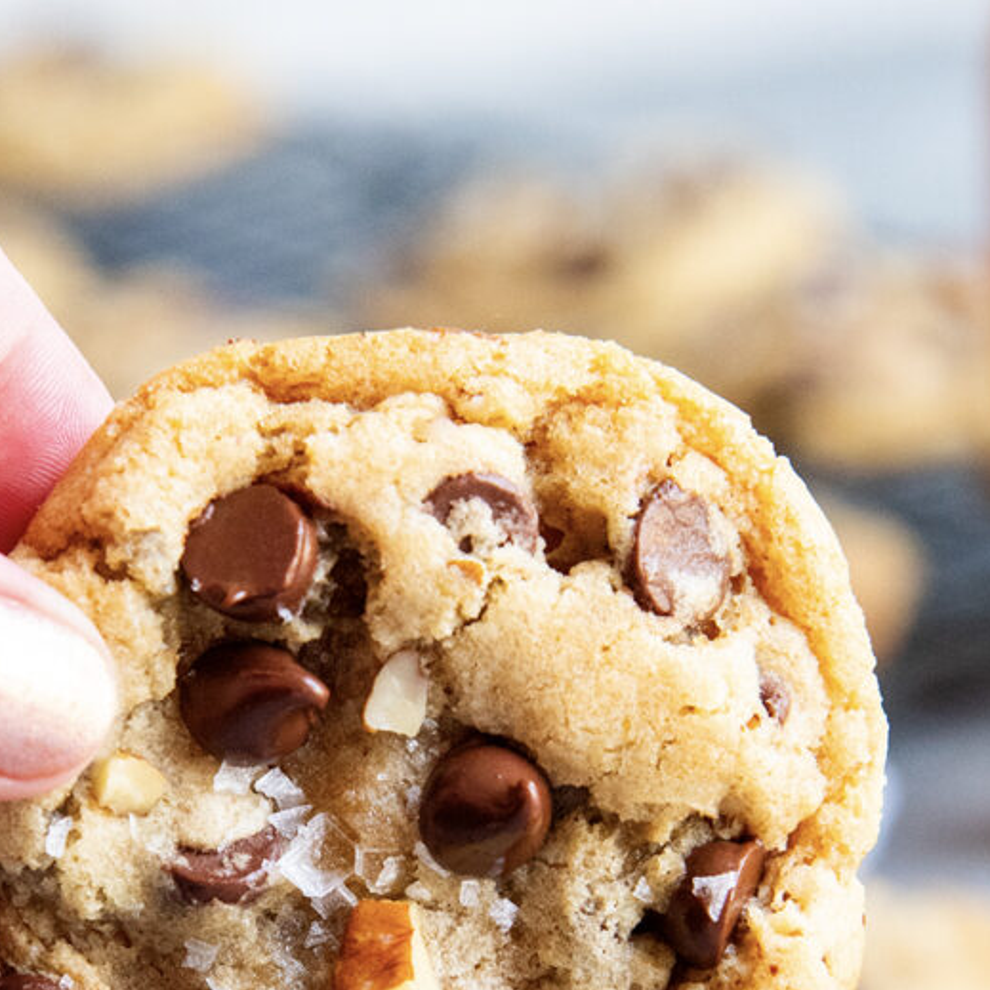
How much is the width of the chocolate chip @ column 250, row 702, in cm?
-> 1 centimeter
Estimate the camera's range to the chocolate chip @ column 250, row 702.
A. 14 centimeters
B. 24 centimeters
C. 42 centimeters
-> B.
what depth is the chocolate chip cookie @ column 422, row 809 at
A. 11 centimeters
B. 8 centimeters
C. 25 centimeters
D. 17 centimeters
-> C.
